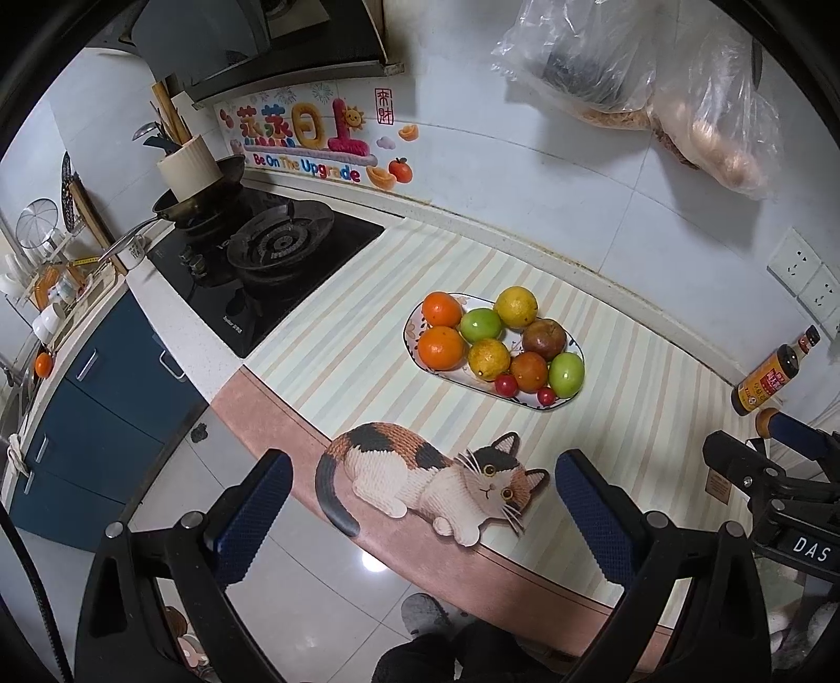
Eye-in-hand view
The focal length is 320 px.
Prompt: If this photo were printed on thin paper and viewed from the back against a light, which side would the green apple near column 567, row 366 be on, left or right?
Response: left

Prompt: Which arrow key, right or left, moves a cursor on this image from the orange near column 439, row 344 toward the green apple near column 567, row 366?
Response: right

